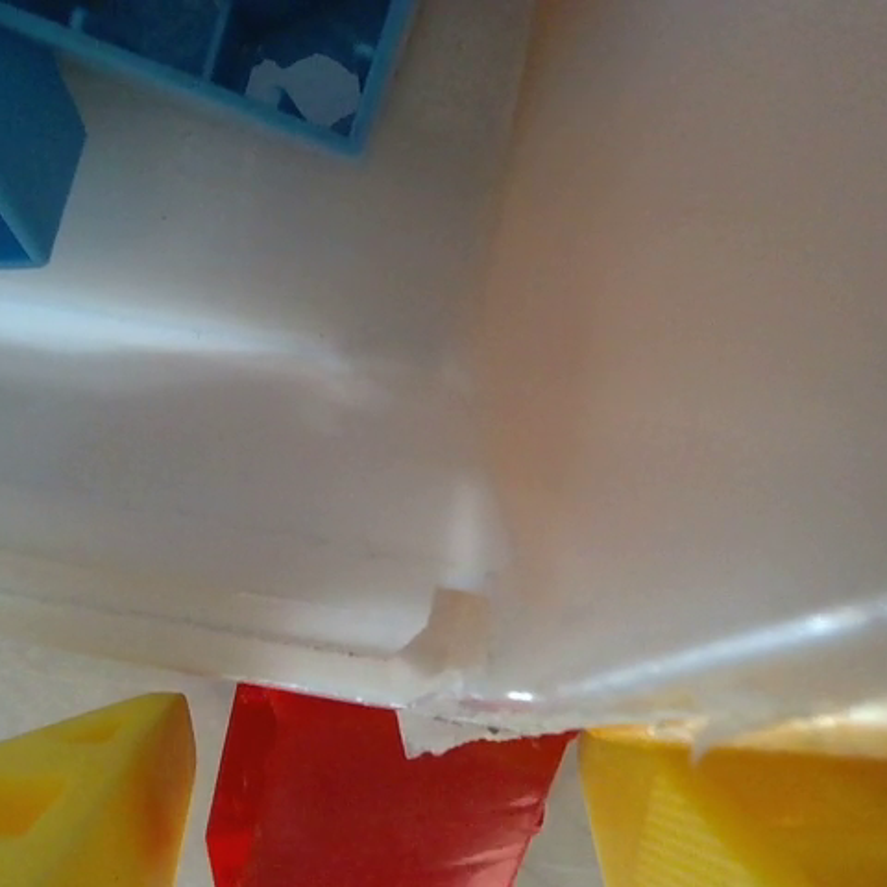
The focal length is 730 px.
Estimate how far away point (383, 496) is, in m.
0.092
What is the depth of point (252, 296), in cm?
8.2
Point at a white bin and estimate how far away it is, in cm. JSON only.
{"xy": [163, 425], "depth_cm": 9.1}
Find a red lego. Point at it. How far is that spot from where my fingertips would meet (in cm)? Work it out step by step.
Where the fingertips would meet: pixel (387, 719), depth: about 9.3 cm
Red lego: pixel (368, 814), depth: about 8.4 cm
Forward = object depth - fingertip depth = 8.4 - 9.3 = -0.9 cm
Right of the fingertips: about -0.2 cm
Down from the fingertips: about 0.8 cm
Distance = sqrt(forward^2 + right^2 + down^2) = sqrt((-0.9)^2 + (-0.2)^2 + 0.8^2) = 1.2 cm
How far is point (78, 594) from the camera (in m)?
0.063
